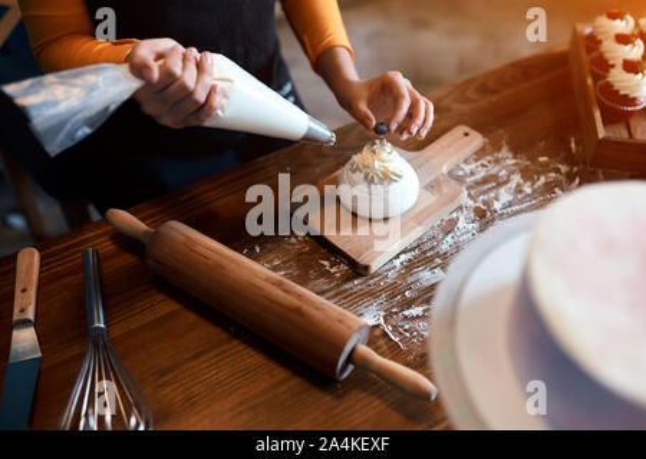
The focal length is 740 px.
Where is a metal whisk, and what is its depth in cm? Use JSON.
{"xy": [102, 373], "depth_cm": 80.2}
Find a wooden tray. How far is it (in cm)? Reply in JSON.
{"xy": [406, 225], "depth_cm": 93.7}
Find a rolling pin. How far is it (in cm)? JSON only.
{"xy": [267, 301], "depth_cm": 80.2}
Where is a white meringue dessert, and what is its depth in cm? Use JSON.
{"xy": [378, 182], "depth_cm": 92.7}
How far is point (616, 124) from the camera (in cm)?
103.8
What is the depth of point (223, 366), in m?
0.811
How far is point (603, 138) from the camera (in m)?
0.983
